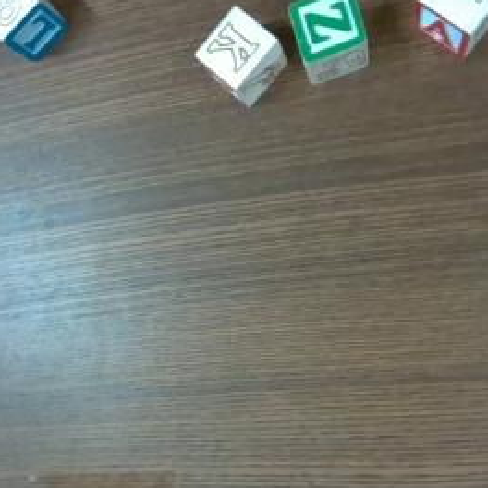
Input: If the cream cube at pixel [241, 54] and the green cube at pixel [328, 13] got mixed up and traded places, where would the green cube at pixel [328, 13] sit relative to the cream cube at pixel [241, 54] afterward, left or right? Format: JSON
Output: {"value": "left"}
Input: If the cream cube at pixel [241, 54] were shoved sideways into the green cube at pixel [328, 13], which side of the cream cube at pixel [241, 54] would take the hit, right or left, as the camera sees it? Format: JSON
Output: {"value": "right"}
